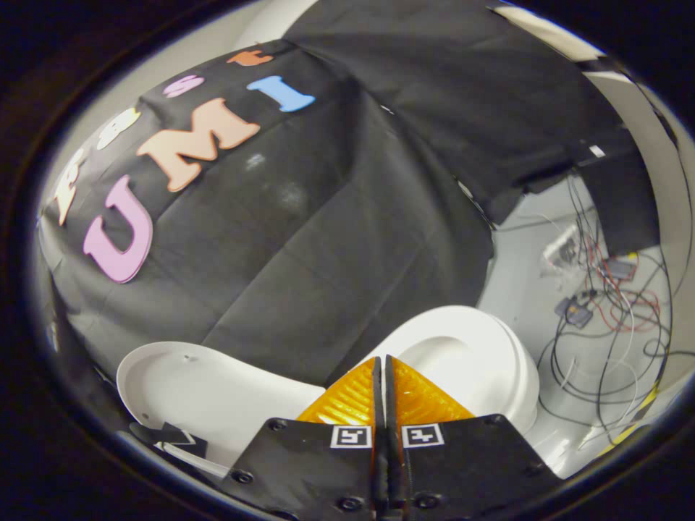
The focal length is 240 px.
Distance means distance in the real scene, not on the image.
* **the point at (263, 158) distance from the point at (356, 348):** 68.7 cm
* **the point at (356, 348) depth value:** 65.4 cm
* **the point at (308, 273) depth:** 63.7 cm
